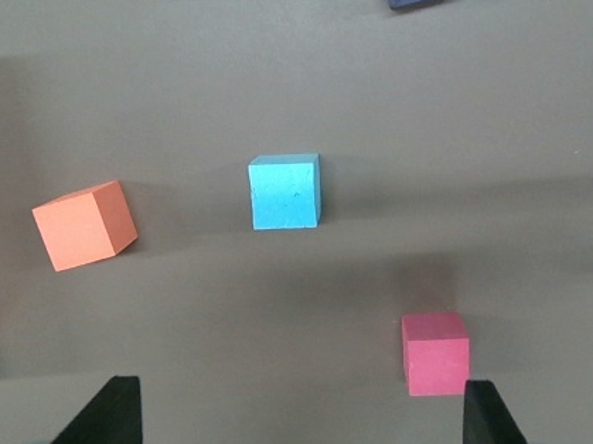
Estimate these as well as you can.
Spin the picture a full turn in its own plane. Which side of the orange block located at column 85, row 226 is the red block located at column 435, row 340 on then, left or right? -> right
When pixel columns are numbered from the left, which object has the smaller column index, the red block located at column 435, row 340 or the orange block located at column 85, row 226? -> the orange block
